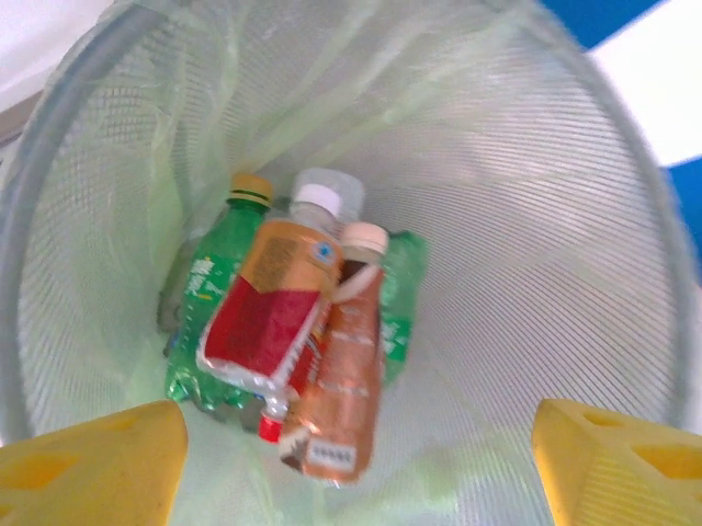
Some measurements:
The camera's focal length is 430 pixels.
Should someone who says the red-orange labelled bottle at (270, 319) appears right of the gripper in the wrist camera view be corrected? yes
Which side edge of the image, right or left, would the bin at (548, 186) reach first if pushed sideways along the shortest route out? right
